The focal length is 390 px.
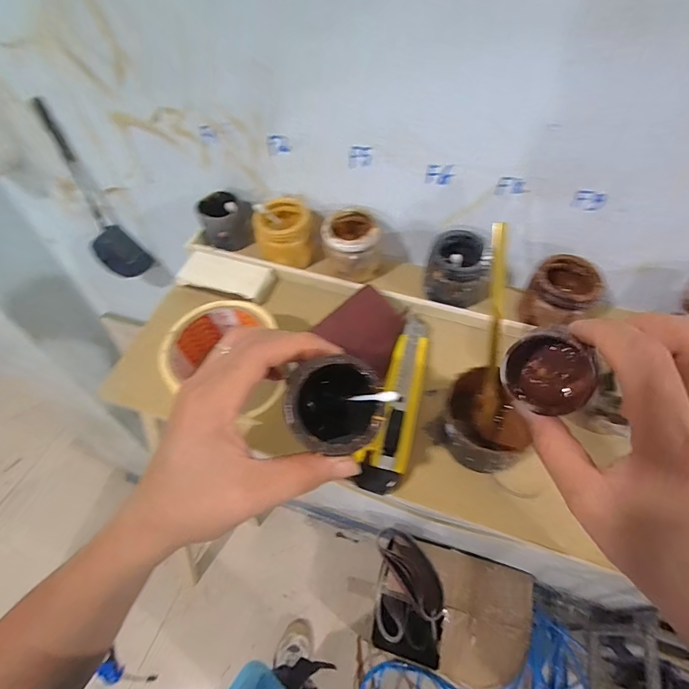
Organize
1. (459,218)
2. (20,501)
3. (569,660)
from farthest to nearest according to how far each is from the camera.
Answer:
(20,501) > (569,660) > (459,218)

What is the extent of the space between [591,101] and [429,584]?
3.846 ft

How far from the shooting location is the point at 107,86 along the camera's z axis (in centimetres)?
39.3

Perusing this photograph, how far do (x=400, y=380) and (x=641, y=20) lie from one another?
28.2 centimetres

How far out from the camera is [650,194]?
1.004ft

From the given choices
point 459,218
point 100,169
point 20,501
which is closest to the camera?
point 459,218

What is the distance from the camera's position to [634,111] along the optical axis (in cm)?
27.0

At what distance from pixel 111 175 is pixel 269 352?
1.381 feet

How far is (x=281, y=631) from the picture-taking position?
4.075ft

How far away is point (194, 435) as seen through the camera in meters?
0.21

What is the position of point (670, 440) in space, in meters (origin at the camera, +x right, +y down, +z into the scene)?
(0.137, 0.040, 0.165)

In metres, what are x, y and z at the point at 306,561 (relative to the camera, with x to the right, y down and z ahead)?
(-0.136, 0.771, 1.392)

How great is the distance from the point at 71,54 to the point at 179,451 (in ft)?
1.33

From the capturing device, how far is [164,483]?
0.21 meters

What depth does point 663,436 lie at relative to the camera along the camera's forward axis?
16.7 cm

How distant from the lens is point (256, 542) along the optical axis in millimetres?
1393

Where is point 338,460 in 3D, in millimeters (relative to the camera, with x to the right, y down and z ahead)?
(-4, 67, 226)

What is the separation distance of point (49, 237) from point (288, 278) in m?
0.51

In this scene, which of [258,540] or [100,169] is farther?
[258,540]

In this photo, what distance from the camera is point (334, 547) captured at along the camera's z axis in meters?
1.41

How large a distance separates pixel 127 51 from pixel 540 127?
36.7 cm

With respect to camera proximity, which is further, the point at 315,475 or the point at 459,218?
the point at 459,218

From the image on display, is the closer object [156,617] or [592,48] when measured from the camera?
[592,48]
